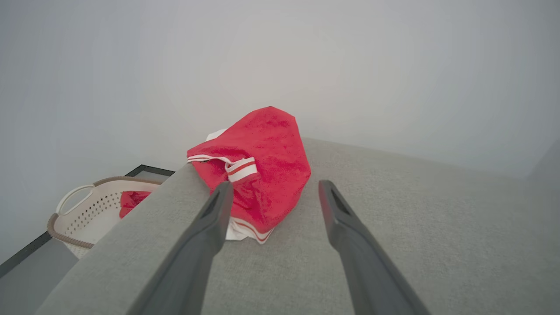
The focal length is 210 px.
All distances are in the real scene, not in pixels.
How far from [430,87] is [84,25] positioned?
104.2 cm

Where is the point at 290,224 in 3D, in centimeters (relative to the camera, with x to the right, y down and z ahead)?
(1.3, 7.2, 26.3)

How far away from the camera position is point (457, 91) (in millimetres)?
562

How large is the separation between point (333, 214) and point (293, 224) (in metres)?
0.186

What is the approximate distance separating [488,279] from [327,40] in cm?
58.8

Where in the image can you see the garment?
[257, 166]

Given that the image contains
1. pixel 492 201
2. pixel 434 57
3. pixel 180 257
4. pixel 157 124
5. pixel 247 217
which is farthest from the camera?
pixel 157 124

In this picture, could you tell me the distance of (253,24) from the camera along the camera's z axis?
58.7cm

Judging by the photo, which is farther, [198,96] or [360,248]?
[198,96]

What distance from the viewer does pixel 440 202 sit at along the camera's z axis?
31.3 centimetres

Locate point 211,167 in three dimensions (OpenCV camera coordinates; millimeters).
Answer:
(-94, 2, 298)

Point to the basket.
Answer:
[93, 209]

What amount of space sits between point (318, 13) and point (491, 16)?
0.414 meters

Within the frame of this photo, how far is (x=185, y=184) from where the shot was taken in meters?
0.334

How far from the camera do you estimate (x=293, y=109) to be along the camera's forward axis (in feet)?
2.208

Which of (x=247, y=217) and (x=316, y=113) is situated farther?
(x=316, y=113)

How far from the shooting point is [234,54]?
63.3 centimetres

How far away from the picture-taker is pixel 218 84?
2.253ft

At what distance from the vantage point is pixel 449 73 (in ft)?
1.795
